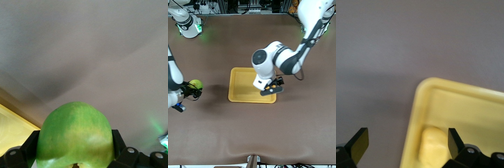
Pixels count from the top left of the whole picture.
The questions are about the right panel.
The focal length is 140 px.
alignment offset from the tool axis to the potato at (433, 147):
right by 4.1 centimetres, down by 6.3 centimetres
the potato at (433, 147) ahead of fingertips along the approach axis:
8.8 centimetres
